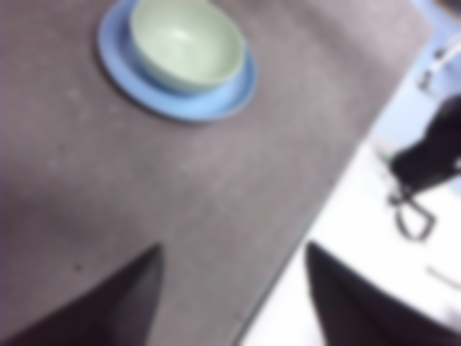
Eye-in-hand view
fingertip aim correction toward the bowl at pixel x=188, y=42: 7 cm left / 8 cm up
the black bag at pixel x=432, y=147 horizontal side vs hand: Right
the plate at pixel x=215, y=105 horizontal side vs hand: Left
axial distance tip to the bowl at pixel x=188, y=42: 39 cm
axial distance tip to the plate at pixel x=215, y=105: 33 cm
